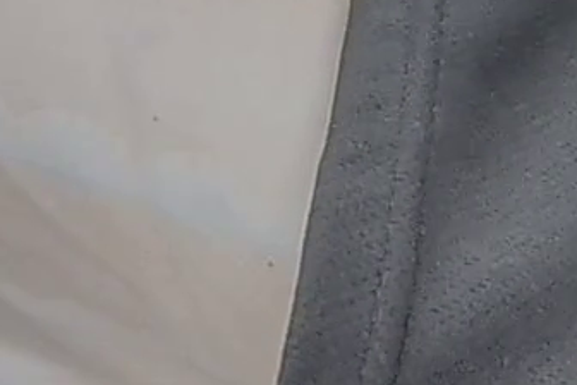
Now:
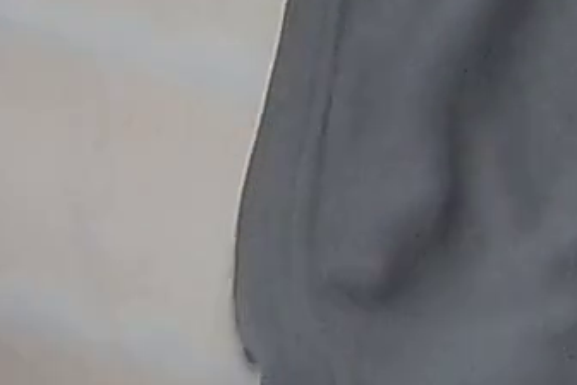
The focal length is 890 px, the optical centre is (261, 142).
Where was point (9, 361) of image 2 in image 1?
[31, 220]
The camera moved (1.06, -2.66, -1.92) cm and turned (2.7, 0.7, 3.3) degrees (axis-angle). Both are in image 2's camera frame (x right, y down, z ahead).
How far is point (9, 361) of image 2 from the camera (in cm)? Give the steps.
Match in image 1: (31, 220)
Lens distortion: too large to triangulate
Depth ≈ 23.2 cm
